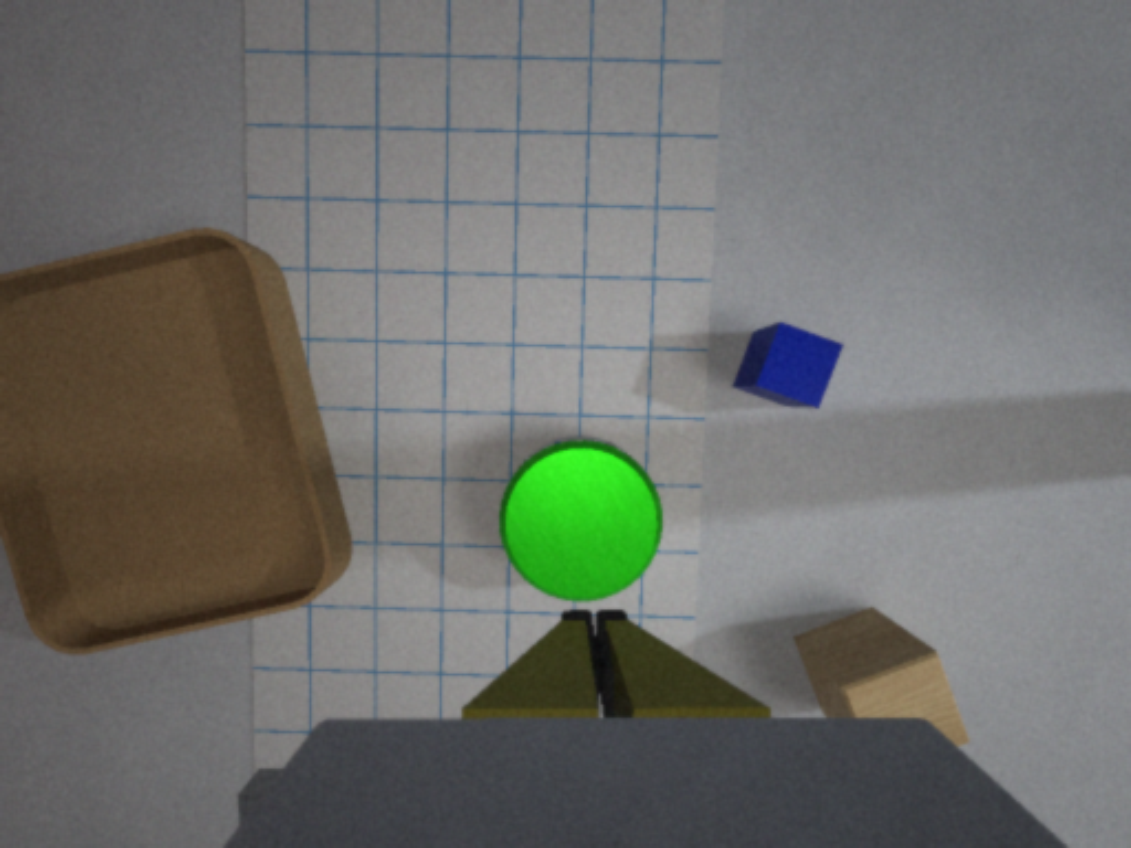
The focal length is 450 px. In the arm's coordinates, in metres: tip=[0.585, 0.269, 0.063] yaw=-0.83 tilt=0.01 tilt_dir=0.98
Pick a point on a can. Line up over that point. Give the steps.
Can: at (579, 520)
Where the gripper would land: (583, 538)
Offset right in the image ~ -0.002 m
Offset up in the image ~ 0.010 m
Image right, in the arm's axes = (cos(yaw), sin(yaw)) = (cos(-0.83), sin(-0.83)) = (0.675, -0.738)
Image up, in the arm's axes = (-sin(yaw), cos(yaw)) = (0.738, 0.675)
Move = offset right * image right + offset up * image up = -0.002 * (0.675, -0.738) + 0.010 * (0.738, 0.675) = (0.006, 0.008) m
Target = tip + move = (0.585, 0.269) + (0.006, 0.008) = (0.591, 0.277) m
Distance to move = sqrt(0.006**2 + 0.008**2) = 0.010 m
Lined up before moving (within 0.02 m)? 0.010 < 0.02, so yes
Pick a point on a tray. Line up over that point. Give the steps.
Tray: at (160, 444)
Where the gripper would land: (583, 538)
Offset right in the image ~ -0.243 m
Offset up in the image ~ 0.046 m
Image right, in the arm's axes = (cos(yaw), sin(yaw)) = (cos(-0.83), sin(-0.83)) = (0.675, -0.738)
Image up, in the arm's axes = (-sin(yaw), cos(yaw)) = (0.738, 0.675)
Move = offset right * image right + offset up * image up = -0.243 * (0.675, -0.738) + 0.046 * (0.738, 0.675) = (-0.130, 0.210) m
Target = tip + move = (0.585, 0.269) + (-0.130, 0.210) = (0.455, 0.479) m
Distance to move = sqrt((-0.130)**2 + 0.210**2) = 0.247 m
Lined up before moving (within 0.02 m)? 0.247 >= 0.02, so no
